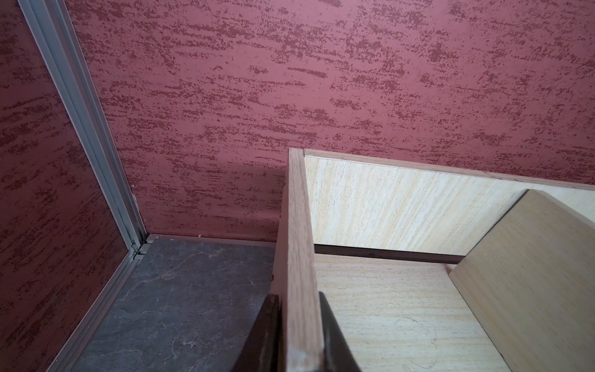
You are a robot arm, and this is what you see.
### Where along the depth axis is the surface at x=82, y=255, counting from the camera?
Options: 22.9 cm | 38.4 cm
38.4 cm

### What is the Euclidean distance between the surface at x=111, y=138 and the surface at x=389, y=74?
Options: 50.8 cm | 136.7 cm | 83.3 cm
50.8 cm

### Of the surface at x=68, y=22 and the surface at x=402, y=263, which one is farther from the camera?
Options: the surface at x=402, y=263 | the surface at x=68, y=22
the surface at x=68, y=22

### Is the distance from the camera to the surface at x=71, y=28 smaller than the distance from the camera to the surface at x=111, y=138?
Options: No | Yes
Yes

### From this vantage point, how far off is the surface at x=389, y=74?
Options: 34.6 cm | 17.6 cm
34.6 cm

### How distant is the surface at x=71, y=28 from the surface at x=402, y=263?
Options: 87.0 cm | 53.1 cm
53.1 cm

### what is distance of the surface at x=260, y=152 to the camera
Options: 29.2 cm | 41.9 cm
41.9 cm

